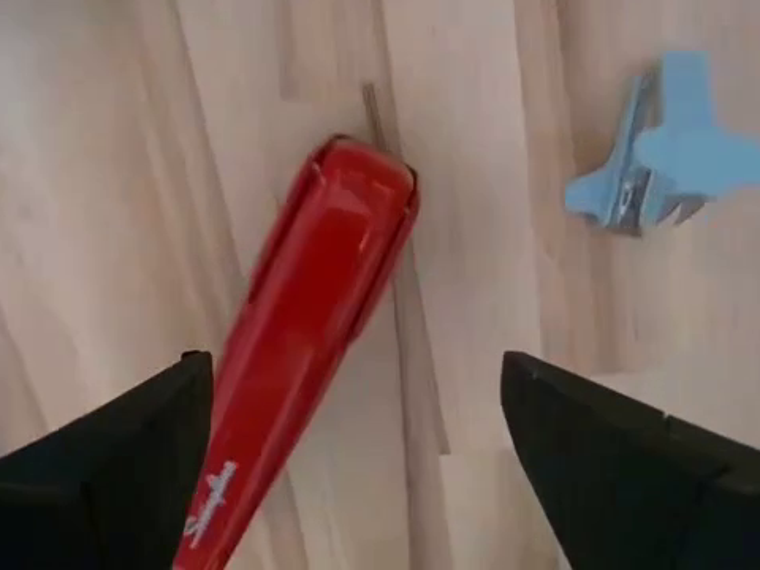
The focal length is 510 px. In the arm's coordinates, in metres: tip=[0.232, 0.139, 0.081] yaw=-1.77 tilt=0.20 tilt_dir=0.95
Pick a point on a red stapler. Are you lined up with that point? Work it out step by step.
Red stapler: pixel (300, 323)
Going straight down, the gripper lands at: (382, 300)
Error right in the image: about -0.025 m
Error up in the image: about -0.006 m
Image right, in the arm's axes = (cos(yaw), sin(yaw)) = (cos(-1.77), sin(-1.77)) = (-0.198, -0.980)
Image up, in the arm's axes = (-sin(yaw), cos(yaw)) = (0.980, -0.198)
Move = error right * image right + error up * image up = -0.025 * (-0.198, -0.980) + (-0.006) * (0.980, -0.198) = (-0.001, 0.026) m
Target = tip + move = (0.232, 0.139) + (-0.001, 0.026) = (0.231, 0.165) m
Distance to move = sqrt((-0.001)^2 + 0.026^2) = 0.026 m
Lined up (within 0.02 m)? 0.026 >= 0.02, so no
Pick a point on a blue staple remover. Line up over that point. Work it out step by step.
Blue staple remover: pixel (668, 151)
Going straight down, the gripper lands at: (382, 300)
Error right in the image: about 0.096 m
Error up in the image: about 0.047 m
Image right, in the arm's axes = (cos(yaw), sin(yaw)) = (cos(-1.77), sin(-1.77)) = (-0.198, -0.980)
Image up, in the arm's axes = (-sin(yaw), cos(yaw)) = (0.980, -0.198)
Move = error right * image right + error up * image up = 0.096 * (-0.198, -0.980) + 0.047 * (0.980, -0.198) = (0.027, -0.103) m
Target = tip + move = (0.232, 0.139) + (0.027, -0.103) = (0.259, 0.036) m
Distance to move = sqrt(0.027^2 + (-0.103)^2) = 0.106 m
Lined up before moving (within 0.02 m)? 0.106 >= 0.02, so no
